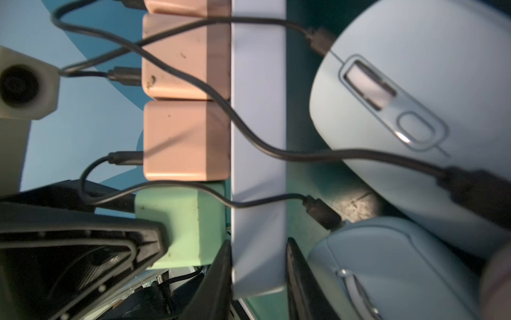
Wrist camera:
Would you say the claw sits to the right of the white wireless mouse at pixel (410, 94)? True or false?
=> False.
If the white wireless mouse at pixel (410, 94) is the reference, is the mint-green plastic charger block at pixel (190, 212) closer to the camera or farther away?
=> Farther.
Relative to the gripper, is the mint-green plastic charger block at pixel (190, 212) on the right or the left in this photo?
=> Left.
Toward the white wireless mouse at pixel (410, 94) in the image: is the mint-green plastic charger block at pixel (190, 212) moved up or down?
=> Up.
